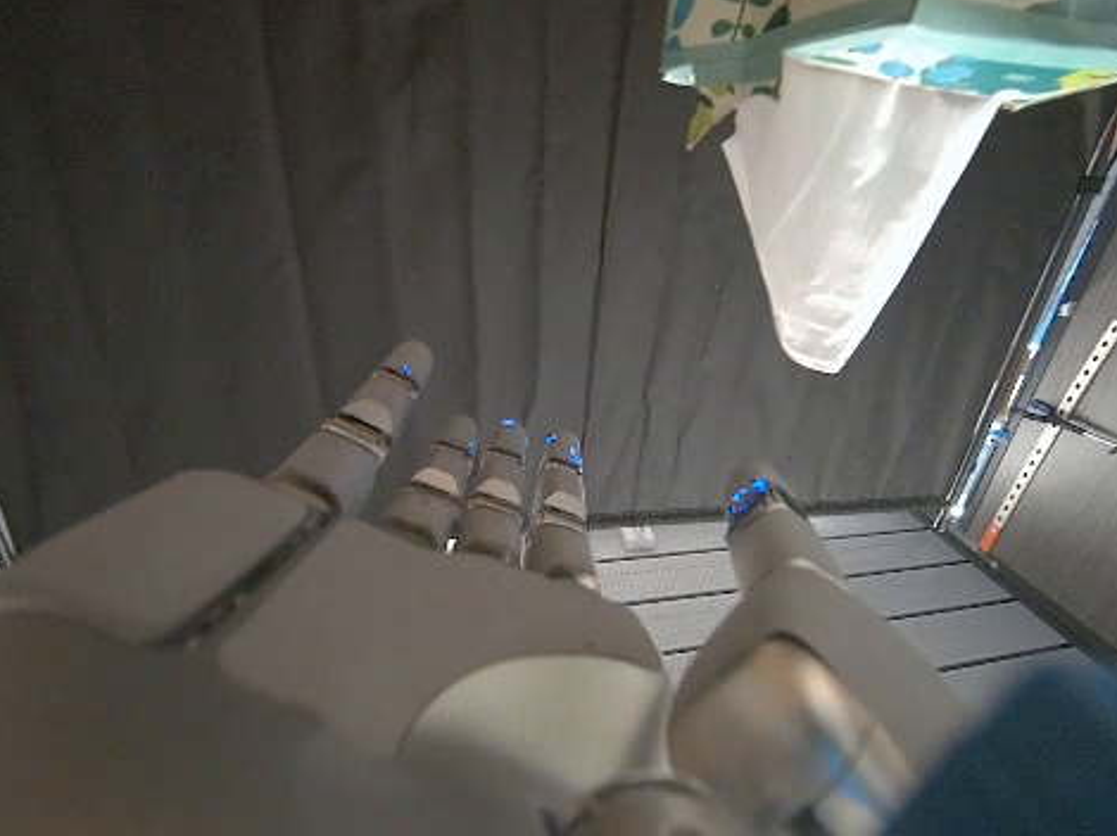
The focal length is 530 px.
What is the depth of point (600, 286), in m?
0.716
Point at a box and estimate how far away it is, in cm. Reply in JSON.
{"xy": [920, 29], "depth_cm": 10.7}
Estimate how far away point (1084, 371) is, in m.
1.786
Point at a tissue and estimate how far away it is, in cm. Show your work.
Pixel: (847, 193)
Opposite edges: (731, 138), (919, 245)
Size in the image = √((919 - 731)² + (245 - 138)²) = 216 px
True size ≈ 6.1 cm
Depth = focal length · true size / size in the image = 530 · 6.1 / 216 = 15.0 cm
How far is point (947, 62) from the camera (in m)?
0.120
